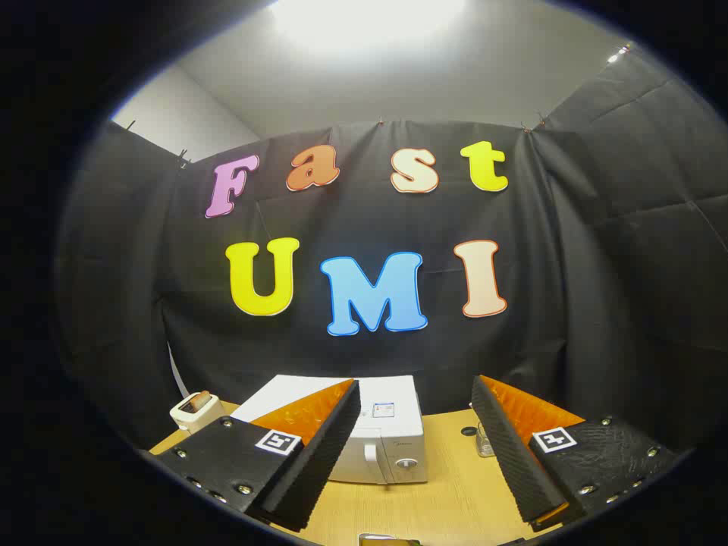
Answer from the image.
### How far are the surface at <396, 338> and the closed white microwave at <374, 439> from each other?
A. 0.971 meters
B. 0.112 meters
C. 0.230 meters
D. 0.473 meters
D. 0.473 meters

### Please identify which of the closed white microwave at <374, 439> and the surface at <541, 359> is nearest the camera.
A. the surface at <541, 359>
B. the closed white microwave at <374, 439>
B. the closed white microwave at <374, 439>

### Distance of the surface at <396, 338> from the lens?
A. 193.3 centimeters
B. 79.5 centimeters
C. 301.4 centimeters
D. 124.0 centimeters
B. 79.5 centimeters

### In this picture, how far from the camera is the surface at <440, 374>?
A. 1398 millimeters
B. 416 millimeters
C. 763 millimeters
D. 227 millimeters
C. 763 millimeters

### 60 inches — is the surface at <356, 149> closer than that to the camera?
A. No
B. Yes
B. Yes

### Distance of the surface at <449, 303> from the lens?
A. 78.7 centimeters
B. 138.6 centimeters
A. 78.7 centimeters

